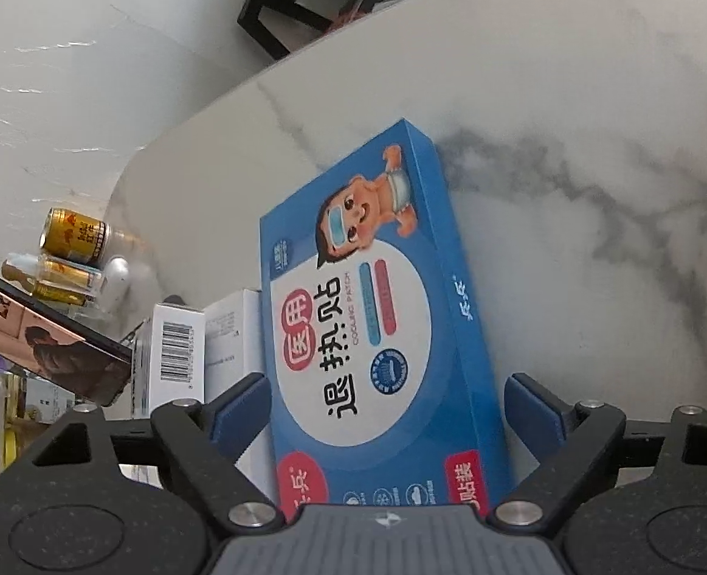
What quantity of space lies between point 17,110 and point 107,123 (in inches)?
5.99

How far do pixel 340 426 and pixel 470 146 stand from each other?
133 millimetres

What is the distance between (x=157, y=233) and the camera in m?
0.422

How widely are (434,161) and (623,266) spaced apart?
0.280 ft

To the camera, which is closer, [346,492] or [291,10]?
[346,492]

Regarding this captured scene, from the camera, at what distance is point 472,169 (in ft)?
0.628

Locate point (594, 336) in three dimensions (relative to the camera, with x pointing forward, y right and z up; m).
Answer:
(0.141, 0.083, -0.017)

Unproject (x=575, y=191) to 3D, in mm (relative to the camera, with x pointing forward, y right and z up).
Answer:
(156, 84, 37)

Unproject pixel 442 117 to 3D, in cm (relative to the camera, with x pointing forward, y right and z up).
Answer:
(20.9, 4.3, 8.3)

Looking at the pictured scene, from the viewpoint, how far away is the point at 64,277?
18.29 inches

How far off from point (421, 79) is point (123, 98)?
58.7 centimetres

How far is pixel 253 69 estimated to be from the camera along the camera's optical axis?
2.550ft

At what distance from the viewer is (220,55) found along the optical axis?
0.727m

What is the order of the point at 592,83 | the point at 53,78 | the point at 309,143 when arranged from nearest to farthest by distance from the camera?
the point at 592,83, the point at 309,143, the point at 53,78

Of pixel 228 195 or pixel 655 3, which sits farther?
pixel 228 195

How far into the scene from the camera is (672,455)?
64mm

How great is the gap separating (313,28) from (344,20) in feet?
0.228

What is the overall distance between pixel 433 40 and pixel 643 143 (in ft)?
0.452

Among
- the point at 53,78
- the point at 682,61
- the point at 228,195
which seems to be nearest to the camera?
the point at 682,61

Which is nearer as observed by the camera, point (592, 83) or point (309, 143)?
point (592, 83)

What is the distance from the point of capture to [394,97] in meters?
0.236

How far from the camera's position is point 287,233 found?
0.630ft

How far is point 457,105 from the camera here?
0.672 ft
